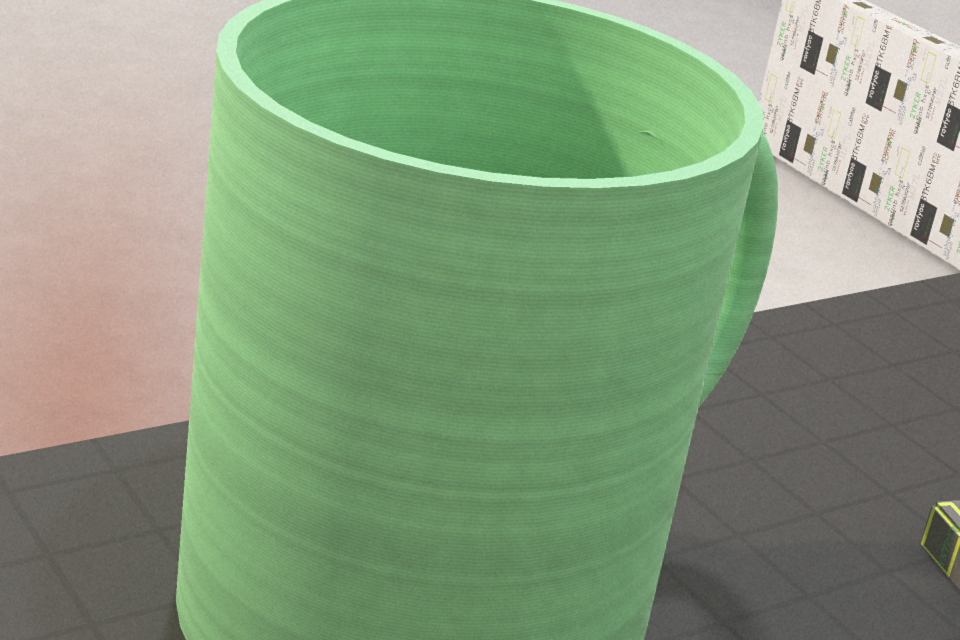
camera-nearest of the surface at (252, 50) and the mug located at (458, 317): The mug located at (458, 317).
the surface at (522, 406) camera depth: 263 millimeters.
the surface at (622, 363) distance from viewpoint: 267 millimeters.
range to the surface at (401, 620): 281 millimeters.
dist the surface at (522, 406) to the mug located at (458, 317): 18 millimeters.
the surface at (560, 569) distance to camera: 282 millimeters.
